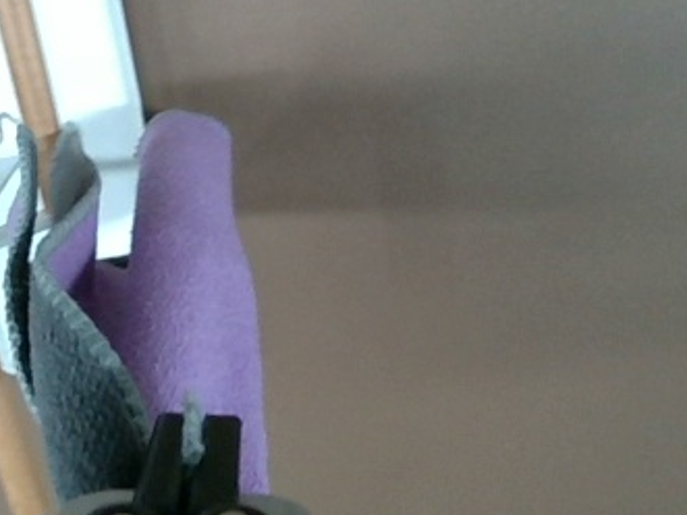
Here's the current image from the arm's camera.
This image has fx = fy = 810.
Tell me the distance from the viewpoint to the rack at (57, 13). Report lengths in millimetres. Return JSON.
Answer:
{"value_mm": 364}
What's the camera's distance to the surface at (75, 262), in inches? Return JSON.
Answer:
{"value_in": 7.8}
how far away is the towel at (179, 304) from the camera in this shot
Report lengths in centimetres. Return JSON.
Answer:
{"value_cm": 20.3}
